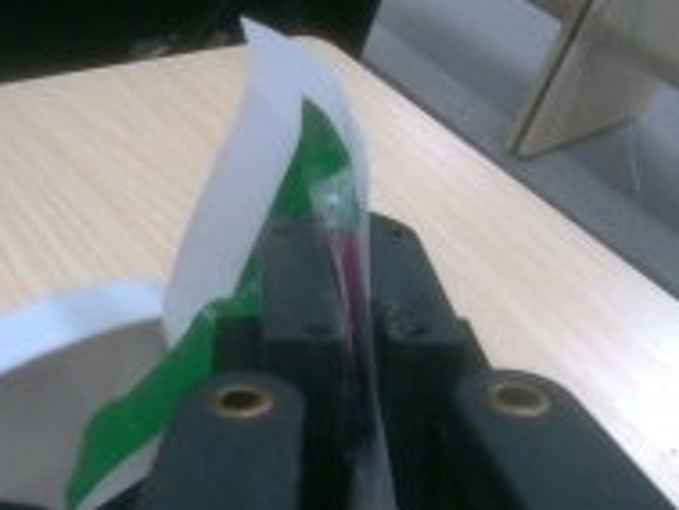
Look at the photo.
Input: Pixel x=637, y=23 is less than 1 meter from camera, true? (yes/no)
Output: No
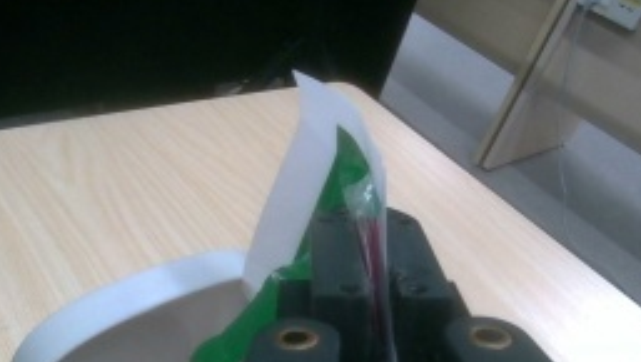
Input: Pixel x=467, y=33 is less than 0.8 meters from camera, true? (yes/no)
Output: No
